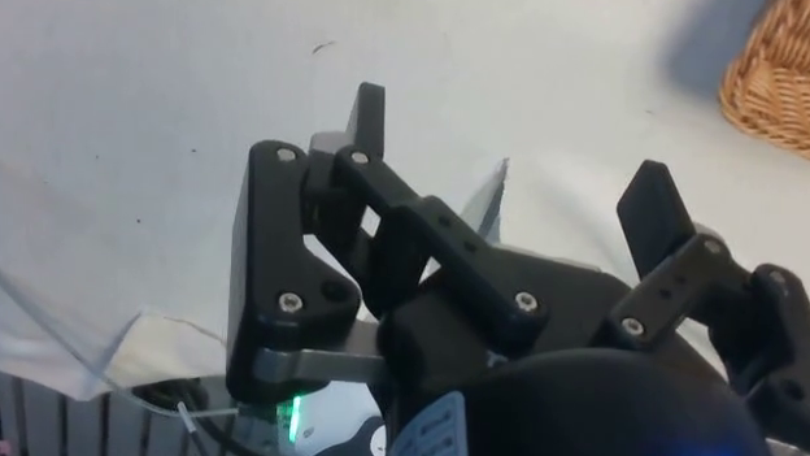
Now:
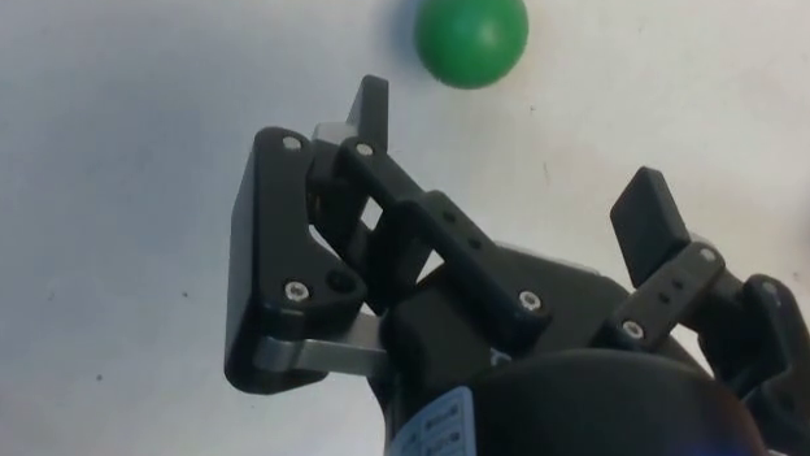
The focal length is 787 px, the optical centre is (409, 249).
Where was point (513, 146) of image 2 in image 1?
[414, 18]
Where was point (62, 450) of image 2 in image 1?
[115, 284]
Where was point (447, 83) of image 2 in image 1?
out of view
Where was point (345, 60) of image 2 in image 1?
out of view
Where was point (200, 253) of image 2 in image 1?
[198, 117]
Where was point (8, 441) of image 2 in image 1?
[74, 278]
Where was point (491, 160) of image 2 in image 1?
[400, 30]
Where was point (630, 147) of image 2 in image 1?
[501, 13]
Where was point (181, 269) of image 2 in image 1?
[185, 131]
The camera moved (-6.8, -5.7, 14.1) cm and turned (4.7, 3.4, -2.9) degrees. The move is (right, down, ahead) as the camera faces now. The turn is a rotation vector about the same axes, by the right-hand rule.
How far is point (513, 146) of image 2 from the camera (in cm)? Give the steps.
In image 1: (414, 18)
Lens distortion: small
Without the rotation = (414, 18) rotated by (-4.7, -3.4, 2.9) degrees = (377, 86)
Parallax in x = 377 - 513 = -136 px
Pixels from centre = 377 - 409 = -32 px
Depth = (focal length · move right - pixels from centre · move ahead) / parallax = (787 · (-6.8) - (-32) · 14.1) / (-136) = (-5351.6 - (-451.2)) / (-136) = -4900.4 / (-136) = 36.0 cm
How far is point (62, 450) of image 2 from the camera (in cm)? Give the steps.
In image 1: (115, 284)
Lens distortion: small
Without the rotation = (115, 284) rotated by (-4.7, -3.4, 2.9) degrees = (55, 334)
Parallax in y = 334 - 450 = -116 px
Pixels from centre = 334 - 249 = 85 px
Depth = (focal length · move down - pixels from centre · move ahead) / parallax = (787 · (-5.7) - 85 · 14.1) / (-116) = (-4485.9 - 1198.5) / (-116) = -5684.4 / (-116) = 49.0 cm
